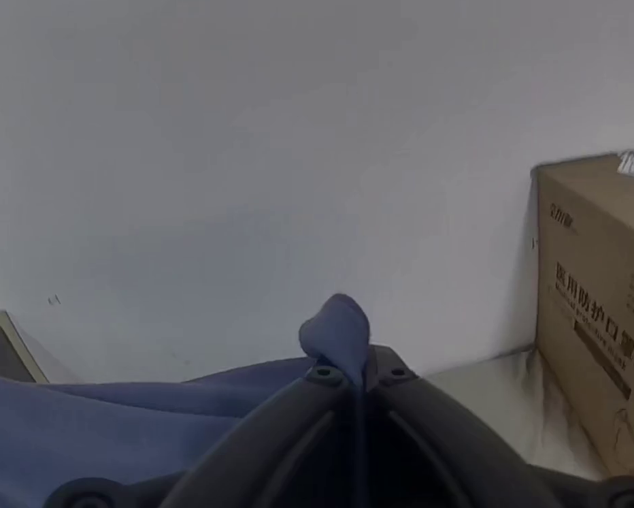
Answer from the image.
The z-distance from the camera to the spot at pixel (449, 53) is 0.623 m.
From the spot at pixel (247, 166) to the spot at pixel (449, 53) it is 0.450 m.
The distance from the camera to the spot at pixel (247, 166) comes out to 0.745 m.
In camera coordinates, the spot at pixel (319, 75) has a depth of 0.660 m.
